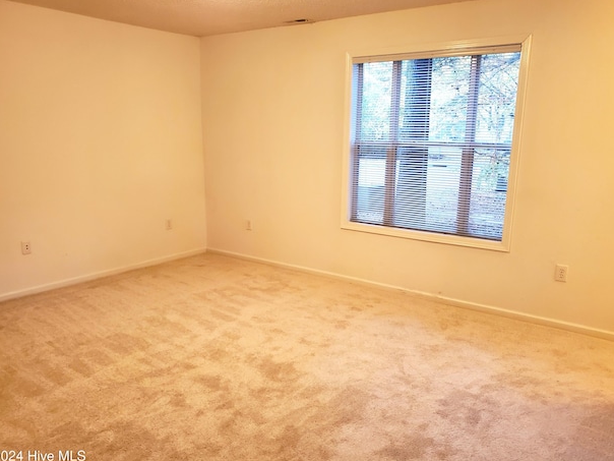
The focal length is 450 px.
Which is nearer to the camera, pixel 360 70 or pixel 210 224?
pixel 360 70

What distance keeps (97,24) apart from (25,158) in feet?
4.53

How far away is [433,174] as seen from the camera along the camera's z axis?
3.74 meters

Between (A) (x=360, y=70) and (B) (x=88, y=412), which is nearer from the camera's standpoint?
(B) (x=88, y=412)

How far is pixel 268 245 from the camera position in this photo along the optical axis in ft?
16.0

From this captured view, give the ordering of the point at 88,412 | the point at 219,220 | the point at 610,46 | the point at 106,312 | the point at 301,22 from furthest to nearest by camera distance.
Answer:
1. the point at 219,220
2. the point at 301,22
3. the point at 106,312
4. the point at 610,46
5. the point at 88,412

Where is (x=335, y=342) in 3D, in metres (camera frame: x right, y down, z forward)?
(0.20, 0.77, 3.05)

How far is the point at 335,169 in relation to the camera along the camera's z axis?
4243 millimetres

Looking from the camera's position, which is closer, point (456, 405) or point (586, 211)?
point (456, 405)

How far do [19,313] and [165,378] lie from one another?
5.54ft

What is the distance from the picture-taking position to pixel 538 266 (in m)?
3.35

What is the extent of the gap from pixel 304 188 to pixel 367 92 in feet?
3.64

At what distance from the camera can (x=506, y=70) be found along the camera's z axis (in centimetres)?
332

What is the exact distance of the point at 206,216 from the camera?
5373mm

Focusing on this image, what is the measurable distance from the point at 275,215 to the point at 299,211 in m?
0.31

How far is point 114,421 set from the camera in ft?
7.11

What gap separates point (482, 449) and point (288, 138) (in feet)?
10.8

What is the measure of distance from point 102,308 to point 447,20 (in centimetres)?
354

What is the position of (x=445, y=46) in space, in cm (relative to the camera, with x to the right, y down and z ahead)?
(108, -143, 348)

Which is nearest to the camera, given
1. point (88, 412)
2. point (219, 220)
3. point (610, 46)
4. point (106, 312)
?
point (88, 412)

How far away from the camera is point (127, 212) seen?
4.56m

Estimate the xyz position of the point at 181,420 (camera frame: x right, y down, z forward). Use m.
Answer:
(-0.62, 0.93, 2.18)

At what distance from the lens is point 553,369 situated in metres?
2.74
